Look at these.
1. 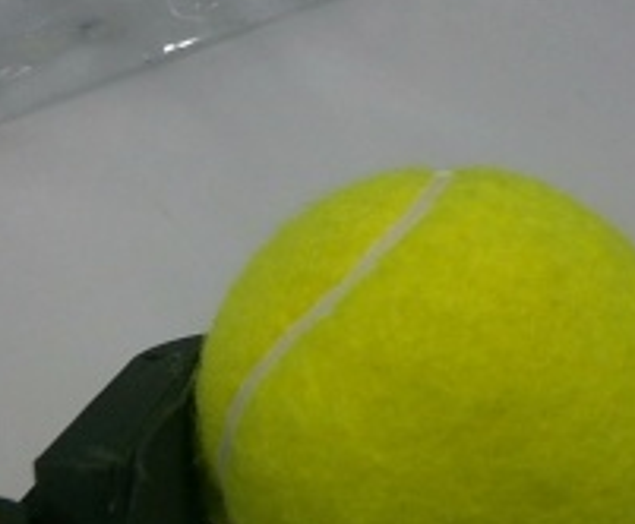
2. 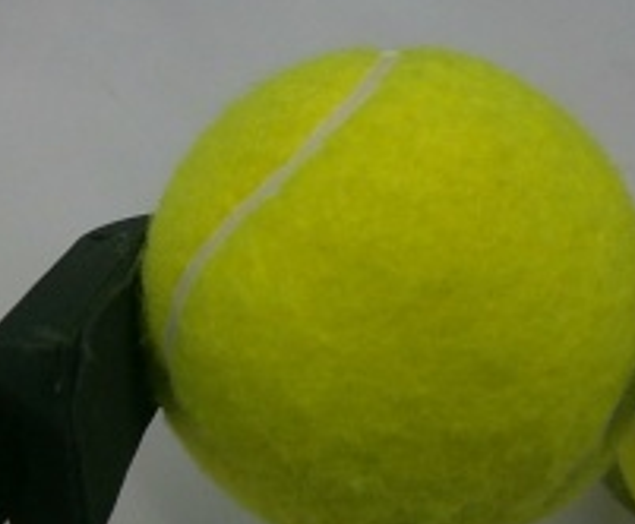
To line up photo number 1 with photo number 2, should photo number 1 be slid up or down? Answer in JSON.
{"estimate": "up"}
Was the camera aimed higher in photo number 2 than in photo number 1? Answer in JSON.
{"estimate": "no"}
